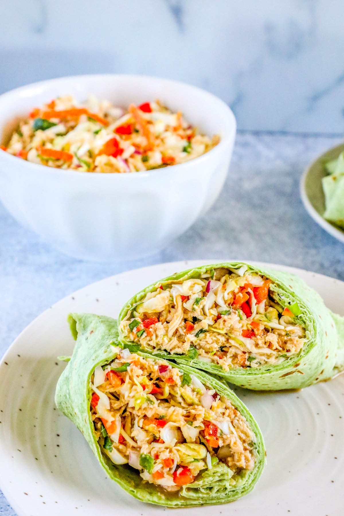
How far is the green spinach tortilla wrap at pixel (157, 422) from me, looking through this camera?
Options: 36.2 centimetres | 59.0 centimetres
36.2 centimetres
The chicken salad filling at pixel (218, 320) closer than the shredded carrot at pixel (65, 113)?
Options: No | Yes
Yes
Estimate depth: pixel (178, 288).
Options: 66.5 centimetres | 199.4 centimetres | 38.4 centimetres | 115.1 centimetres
38.4 centimetres
